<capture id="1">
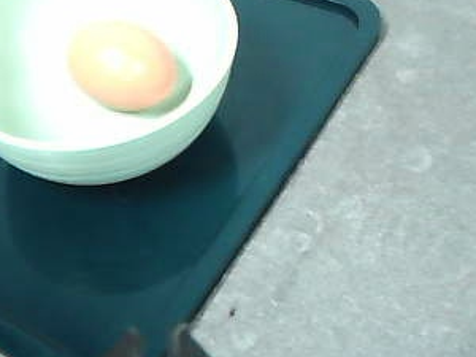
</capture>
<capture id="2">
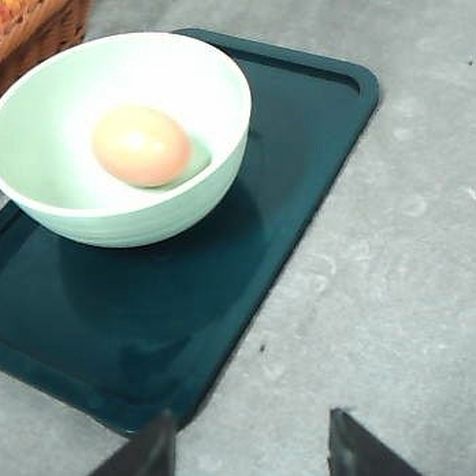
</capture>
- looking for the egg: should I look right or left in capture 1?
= left
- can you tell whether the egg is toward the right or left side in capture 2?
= left
